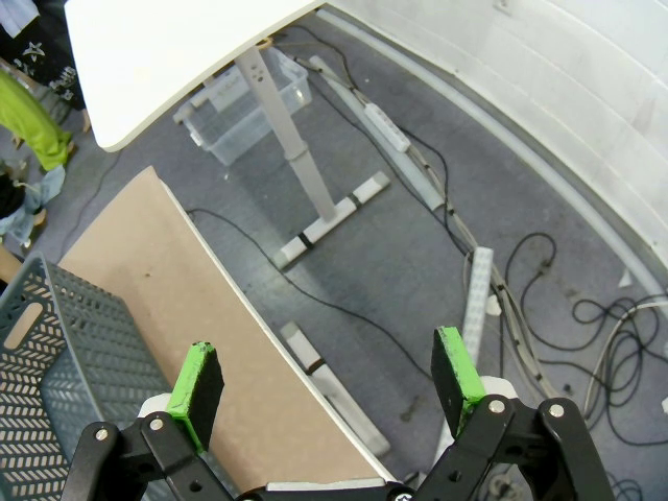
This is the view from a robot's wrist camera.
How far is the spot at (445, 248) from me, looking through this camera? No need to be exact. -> approximately 1.25m
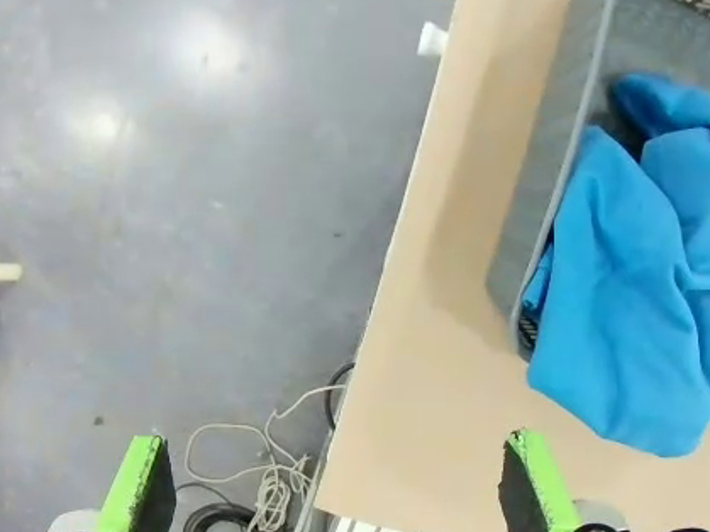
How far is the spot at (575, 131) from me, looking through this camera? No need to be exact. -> approximately 0.32m
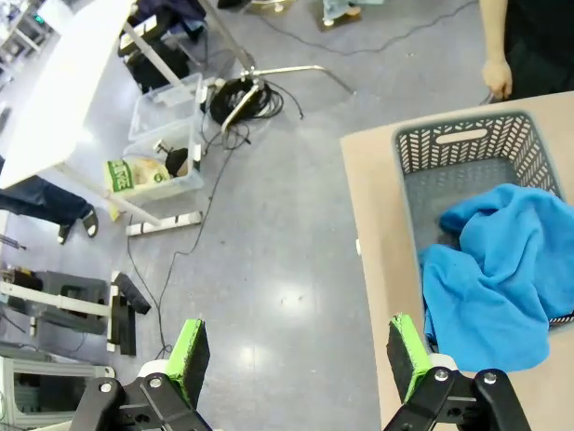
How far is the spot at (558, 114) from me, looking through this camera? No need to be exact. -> approximately 0.47m
